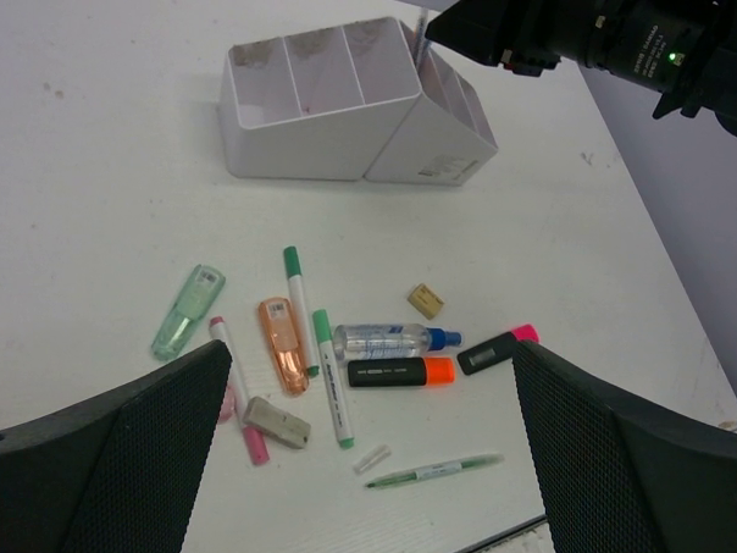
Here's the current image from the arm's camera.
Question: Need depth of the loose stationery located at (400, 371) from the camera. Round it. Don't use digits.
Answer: seventeen inches

